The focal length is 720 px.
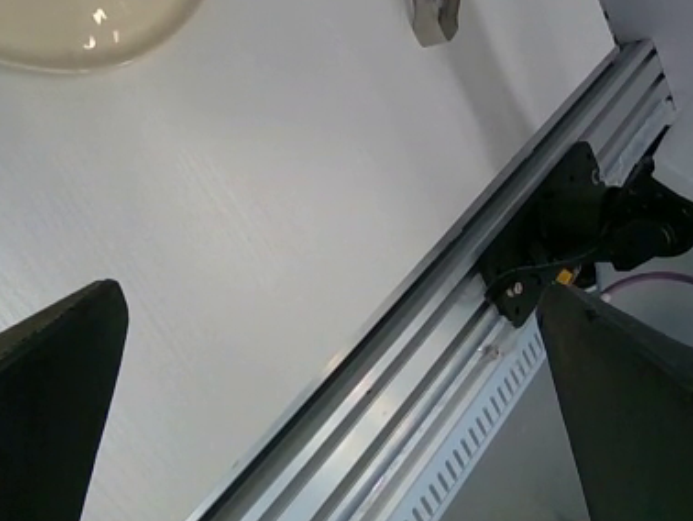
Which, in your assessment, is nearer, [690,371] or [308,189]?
[690,371]

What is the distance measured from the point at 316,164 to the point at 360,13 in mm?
116

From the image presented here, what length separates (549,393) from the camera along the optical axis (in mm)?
623

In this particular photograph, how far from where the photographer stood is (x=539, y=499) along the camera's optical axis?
1.998 feet

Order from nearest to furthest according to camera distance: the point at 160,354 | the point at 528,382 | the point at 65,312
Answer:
the point at 65,312 → the point at 160,354 → the point at 528,382

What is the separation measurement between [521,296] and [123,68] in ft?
1.17

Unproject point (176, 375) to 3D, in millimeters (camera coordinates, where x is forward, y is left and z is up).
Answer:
(388, 91, -61)

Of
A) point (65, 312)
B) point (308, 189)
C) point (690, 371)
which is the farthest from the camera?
point (308, 189)

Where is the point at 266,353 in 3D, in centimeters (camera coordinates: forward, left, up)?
(42.8, 4.7, -5.4)

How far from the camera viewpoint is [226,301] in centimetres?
40.9

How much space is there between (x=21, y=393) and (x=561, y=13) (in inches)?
26.19

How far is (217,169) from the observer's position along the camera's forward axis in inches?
15.96

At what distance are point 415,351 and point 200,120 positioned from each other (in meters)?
0.23

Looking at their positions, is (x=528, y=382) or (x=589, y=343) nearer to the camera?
(x=589, y=343)

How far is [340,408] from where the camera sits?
465 millimetres

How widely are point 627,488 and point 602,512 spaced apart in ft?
0.04

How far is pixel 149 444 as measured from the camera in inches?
14.85

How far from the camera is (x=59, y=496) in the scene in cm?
11.6

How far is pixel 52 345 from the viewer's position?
0.365ft

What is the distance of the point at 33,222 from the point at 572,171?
46.9cm

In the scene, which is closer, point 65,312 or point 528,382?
point 65,312

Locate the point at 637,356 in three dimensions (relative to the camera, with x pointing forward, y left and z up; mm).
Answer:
(104, -42, -14)

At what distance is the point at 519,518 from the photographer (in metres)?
0.59
